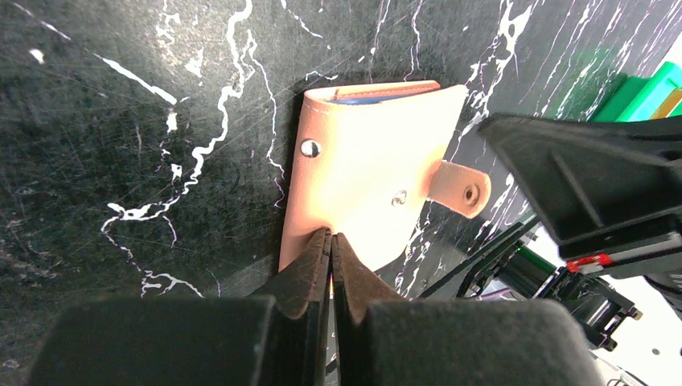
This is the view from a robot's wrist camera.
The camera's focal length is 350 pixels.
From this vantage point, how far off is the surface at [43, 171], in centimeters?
7.5 centimeters.

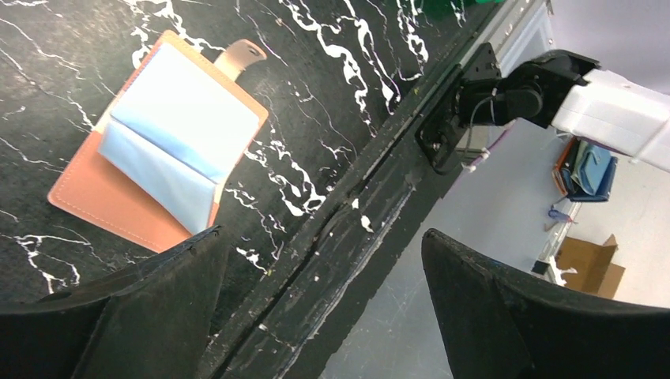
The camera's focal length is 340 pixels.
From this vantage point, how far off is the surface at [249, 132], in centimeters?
30.2 centimeters.

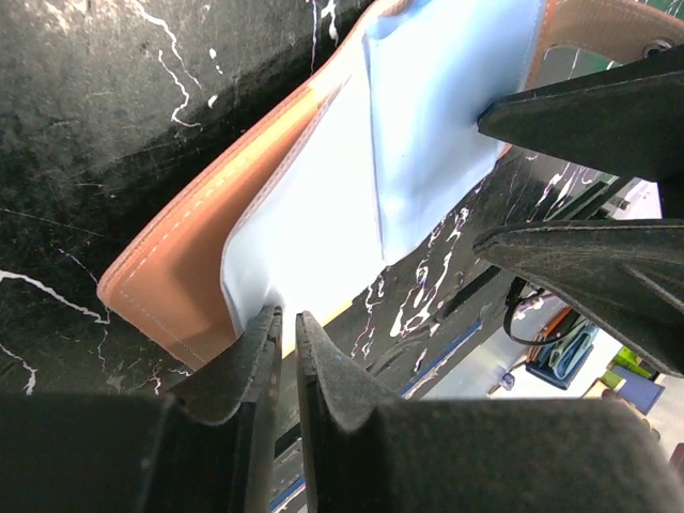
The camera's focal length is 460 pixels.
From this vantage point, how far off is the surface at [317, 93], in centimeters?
10.0 centimeters.

